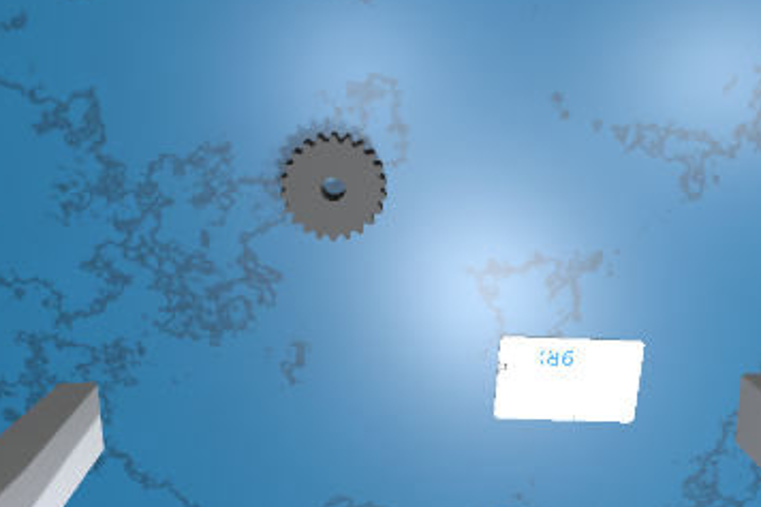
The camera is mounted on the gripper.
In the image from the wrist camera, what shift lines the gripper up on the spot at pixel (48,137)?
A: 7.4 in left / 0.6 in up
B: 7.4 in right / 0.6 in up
A: 7.4 in left / 0.6 in up
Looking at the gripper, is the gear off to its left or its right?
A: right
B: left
B: left
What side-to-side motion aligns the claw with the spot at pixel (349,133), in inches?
0.8 in left
